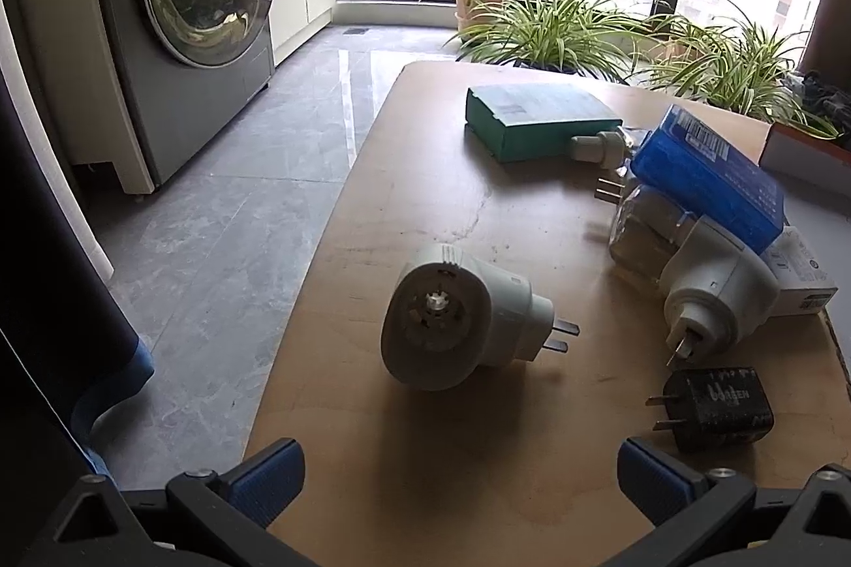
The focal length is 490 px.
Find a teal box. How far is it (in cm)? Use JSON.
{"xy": [521, 119], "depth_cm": 31.2}
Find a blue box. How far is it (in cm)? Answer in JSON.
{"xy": [684, 161], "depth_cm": 21.0}
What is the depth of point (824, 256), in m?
0.292
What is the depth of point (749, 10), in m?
1.346
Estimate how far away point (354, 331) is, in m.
0.217
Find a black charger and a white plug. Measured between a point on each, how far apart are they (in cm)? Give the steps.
Black charger: at (716, 408), depth ≈ 17.0 cm
White plug: at (459, 314), depth ≈ 16.8 cm
Difference in the image plane ≈ 10.7 cm
Depth difference = 17.0 − 16.8 = 0.2 cm
Distance = √(difference in the image plane² + depth difference²) = √(10.7² + 0.2²) = 10.7 cm
